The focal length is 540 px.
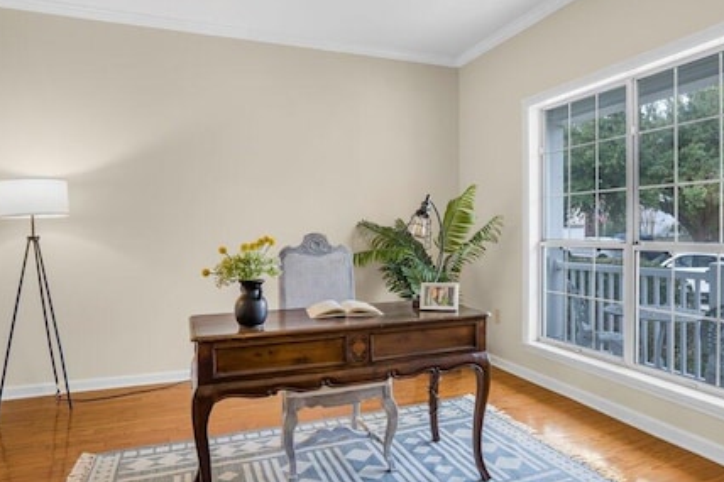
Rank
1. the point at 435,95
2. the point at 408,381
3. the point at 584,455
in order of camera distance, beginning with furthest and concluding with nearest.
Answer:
the point at 435,95, the point at 408,381, the point at 584,455

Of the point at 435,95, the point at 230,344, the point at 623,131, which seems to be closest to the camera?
the point at 230,344

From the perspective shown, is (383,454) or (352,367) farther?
(383,454)

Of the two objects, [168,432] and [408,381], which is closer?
[168,432]

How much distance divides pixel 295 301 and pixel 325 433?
82 centimetres

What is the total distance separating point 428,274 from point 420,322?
2.09 meters

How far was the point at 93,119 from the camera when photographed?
4.20 meters

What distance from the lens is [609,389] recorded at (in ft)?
10.6

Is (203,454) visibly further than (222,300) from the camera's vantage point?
No

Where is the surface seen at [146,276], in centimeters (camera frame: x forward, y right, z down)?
(431, -161, 27)

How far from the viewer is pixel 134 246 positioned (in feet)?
14.0

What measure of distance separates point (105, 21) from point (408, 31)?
226 centimetres

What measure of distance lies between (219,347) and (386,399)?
86cm

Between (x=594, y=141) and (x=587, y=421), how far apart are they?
182cm

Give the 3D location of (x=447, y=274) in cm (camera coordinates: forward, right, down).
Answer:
(447, 73, 28)

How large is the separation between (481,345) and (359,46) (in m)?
3.24

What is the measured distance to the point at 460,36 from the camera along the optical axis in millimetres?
4468

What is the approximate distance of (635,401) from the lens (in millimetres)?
3037

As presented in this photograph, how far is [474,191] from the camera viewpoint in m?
4.64

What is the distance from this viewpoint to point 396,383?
13.6 feet

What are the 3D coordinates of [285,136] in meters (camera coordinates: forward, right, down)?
(4.63, -0.63, -0.88)

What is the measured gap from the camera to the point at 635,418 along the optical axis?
3025 millimetres

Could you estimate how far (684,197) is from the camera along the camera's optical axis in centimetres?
281
